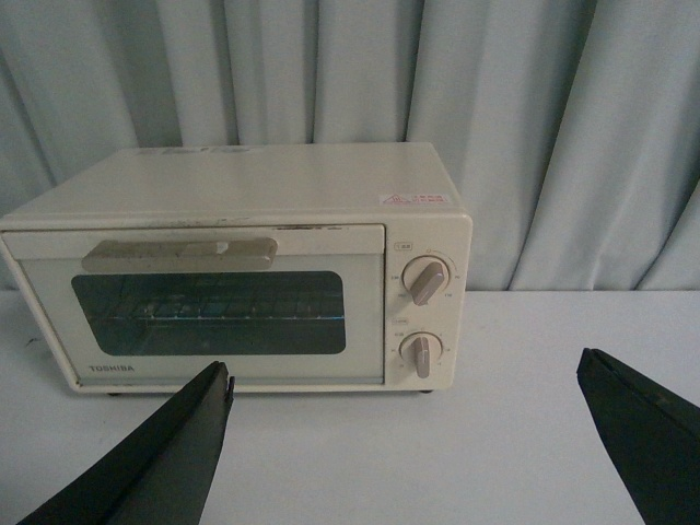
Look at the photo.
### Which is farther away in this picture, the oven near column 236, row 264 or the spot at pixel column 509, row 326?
The spot at pixel column 509, row 326.

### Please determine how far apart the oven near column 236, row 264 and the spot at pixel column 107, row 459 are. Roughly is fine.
23 centimeters.

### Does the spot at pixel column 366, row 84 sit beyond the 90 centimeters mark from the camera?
No.

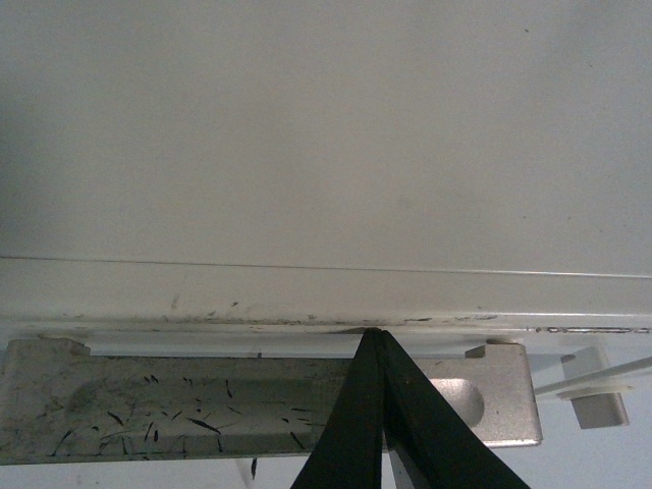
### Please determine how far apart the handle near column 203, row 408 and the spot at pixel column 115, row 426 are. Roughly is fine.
2 centimeters.

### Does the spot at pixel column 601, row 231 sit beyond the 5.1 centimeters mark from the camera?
Yes.

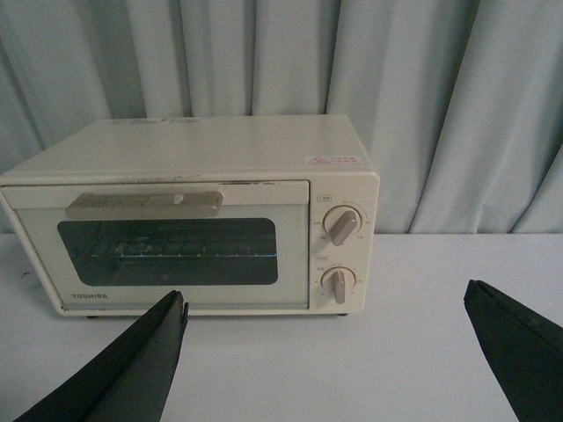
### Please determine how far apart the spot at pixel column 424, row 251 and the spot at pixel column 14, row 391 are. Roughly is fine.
53 centimeters.

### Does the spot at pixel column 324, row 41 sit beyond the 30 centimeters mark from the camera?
Yes.

